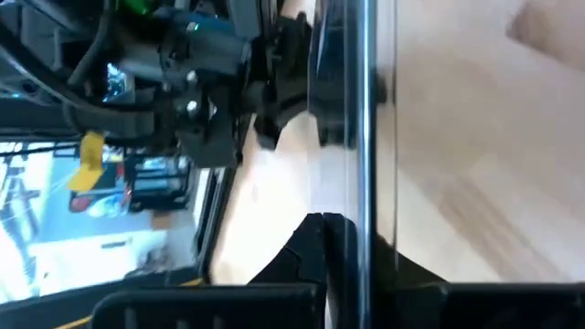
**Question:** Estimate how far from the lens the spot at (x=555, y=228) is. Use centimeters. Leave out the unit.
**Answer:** 13.2

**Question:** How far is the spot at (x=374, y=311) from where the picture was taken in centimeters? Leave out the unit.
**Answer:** 6.0

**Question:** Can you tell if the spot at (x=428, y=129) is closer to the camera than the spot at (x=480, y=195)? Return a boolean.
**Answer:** false

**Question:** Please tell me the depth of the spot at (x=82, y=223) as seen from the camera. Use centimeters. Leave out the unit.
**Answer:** 351.0

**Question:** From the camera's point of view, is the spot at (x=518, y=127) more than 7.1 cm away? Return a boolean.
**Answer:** true

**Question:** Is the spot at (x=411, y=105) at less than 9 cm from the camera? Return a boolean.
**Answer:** false

